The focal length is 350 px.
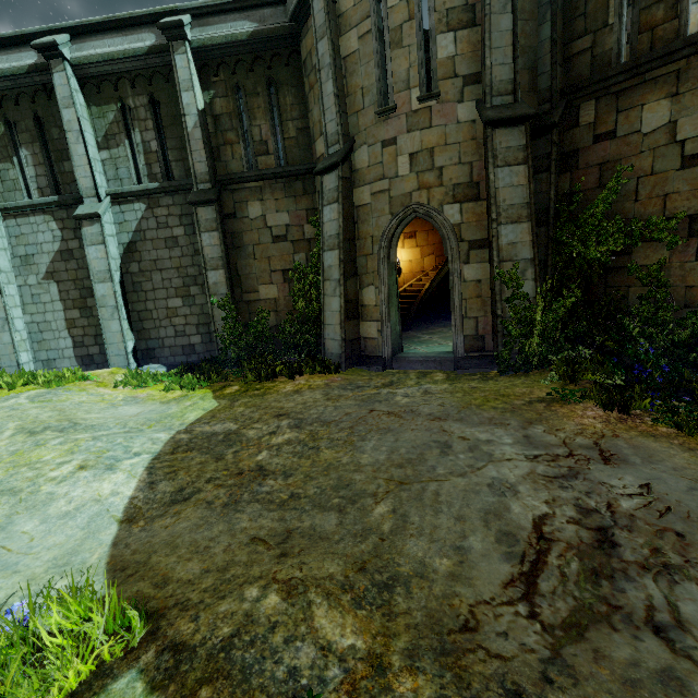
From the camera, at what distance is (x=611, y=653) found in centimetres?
211

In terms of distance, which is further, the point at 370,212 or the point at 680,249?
the point at 370,212

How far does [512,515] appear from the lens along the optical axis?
3.41 meters

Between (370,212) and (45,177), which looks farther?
(45,177)

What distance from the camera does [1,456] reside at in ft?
16.7

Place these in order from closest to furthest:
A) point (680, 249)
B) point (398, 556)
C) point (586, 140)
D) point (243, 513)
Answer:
1. point (398, 556)
2. point (243, 513)
3. point (680, 249)
4. point (586, 140)

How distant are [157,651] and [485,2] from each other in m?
10.9

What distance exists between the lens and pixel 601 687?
1910 mm

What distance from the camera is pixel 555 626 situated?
7.74ft

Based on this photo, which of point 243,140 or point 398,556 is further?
point 243,140

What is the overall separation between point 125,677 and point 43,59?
603 inches

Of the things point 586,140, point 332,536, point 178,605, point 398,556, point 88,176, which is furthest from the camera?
point 88,176

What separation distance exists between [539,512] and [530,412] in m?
2.45

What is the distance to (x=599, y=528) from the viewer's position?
3.14 meters

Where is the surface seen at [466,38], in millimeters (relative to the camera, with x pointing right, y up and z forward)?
(2516, 6658, 7488)

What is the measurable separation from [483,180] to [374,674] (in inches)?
343

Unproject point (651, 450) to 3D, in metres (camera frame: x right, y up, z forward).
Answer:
(3.64, -1.23, 4.20)

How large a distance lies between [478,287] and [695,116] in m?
4.65

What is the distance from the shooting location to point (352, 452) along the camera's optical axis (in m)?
4.96

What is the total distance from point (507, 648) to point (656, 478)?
277 centimetres

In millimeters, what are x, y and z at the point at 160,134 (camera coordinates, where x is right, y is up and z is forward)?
(-5900, 6721, 10945)

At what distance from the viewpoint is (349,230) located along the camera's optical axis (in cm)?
927

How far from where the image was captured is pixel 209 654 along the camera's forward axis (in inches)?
82.8
